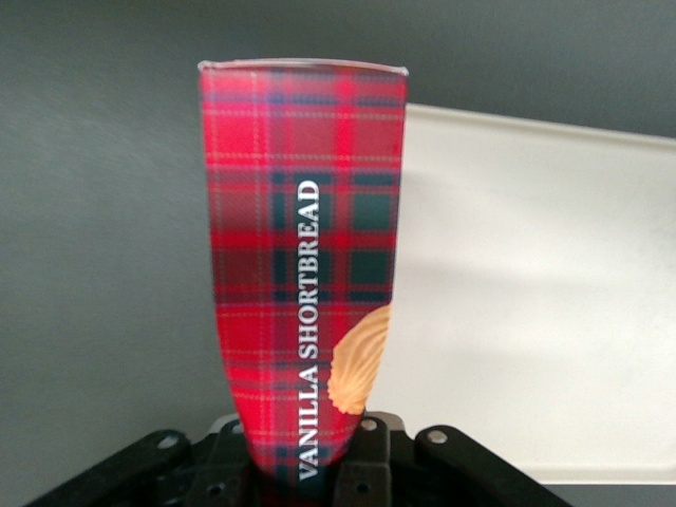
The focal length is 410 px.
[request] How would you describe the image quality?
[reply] Slightly soft and grainy, evenly lit
[request] Please report the distance between the lens and the red tartan cookie box located at x=305, y=265. Report lengths in centimeters.
[reply] 8.5
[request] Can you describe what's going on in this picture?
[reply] A black gripper at the bottom of the view is holding a red tartan box labelled vanilla shortbread. Behind it are a plain grey surface and a flat white object with a raised edge.
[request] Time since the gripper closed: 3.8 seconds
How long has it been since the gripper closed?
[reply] It has been 3.8 seconds since the gripper closed.
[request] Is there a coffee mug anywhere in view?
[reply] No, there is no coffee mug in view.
